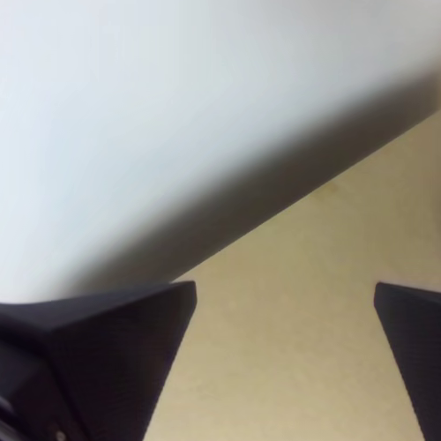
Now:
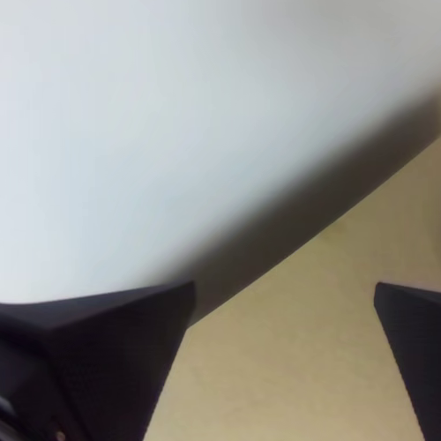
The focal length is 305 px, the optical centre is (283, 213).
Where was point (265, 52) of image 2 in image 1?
[267, 0]
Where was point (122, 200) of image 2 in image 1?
[100, 148]
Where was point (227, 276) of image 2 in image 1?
[208, 238]
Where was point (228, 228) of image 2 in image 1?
[212, 186]
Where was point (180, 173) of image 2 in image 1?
[165, 121]
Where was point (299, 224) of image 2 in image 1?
[286, 188]
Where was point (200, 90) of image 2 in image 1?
[195, 33]
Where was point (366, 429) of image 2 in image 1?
[354, 410]
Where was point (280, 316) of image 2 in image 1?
[264, 280]
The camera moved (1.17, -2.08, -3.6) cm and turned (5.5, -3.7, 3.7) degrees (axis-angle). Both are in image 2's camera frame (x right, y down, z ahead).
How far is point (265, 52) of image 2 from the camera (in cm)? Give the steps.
In image 1: (267, 0)
Lens distortion: too large to triangulate
Depth by eye: about 44.4 cm
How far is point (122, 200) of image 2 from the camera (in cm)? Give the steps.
In image 1: (100, 148)
Lens distortion: too large to triangulate
Depth by eye: about 45.7 cm
